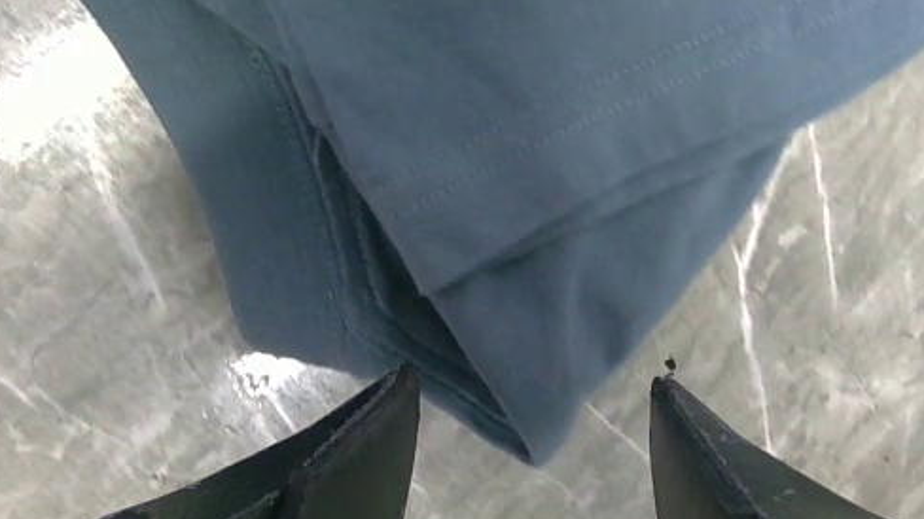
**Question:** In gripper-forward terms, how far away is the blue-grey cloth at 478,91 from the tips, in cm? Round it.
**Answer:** 4 centimetres.

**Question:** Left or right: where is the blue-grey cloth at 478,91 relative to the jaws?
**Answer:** Left.

